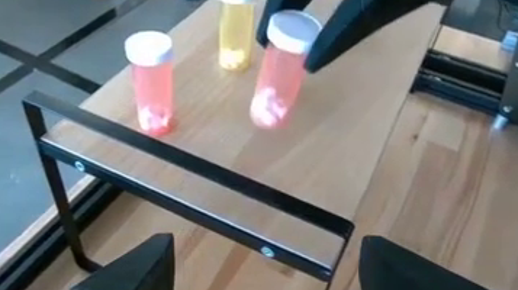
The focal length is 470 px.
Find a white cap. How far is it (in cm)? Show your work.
Pixel: (148, 44)
Edges: (125, 48), (171, 48)
Size in the image = 171 - 125 = 46 px
Actual size ≈ 2.6 cm
Depth = focal length * actual size / size in the image = 470 * 2.6 / 46 = 26.6 cm
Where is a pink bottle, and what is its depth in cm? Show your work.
Pixel: (293, 28)
Edges: (263, 63), (304, 77)
Size in the image = sqrt((304 - 263)^2 + (77 - 63)^2) = 43 px
Actual size ≈ 2.4 cm
Depth = focal length * actual size / size in the image = 470 * 2.4 / 43 = 26.2 cm
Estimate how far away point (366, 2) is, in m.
0.23
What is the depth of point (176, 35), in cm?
39.0
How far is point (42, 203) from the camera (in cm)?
146.3
